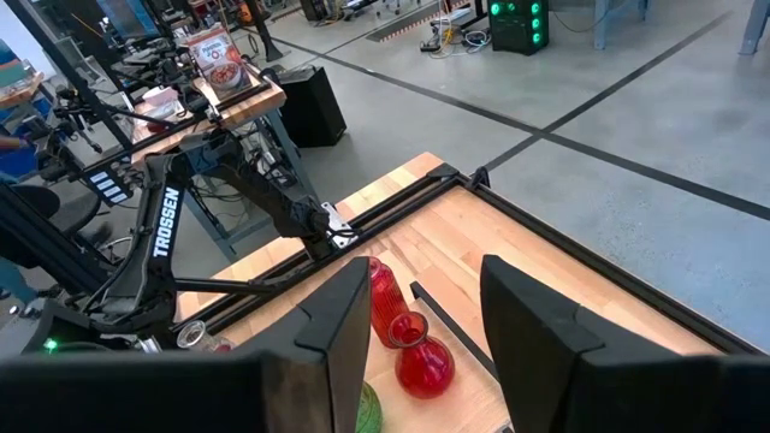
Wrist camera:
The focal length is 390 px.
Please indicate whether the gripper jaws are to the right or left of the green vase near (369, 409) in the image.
right
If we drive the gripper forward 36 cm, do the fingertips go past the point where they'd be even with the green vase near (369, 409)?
yep
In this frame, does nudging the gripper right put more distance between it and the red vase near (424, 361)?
nope
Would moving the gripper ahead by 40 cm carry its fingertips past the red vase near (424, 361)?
yep
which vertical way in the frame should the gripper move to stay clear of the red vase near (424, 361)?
up
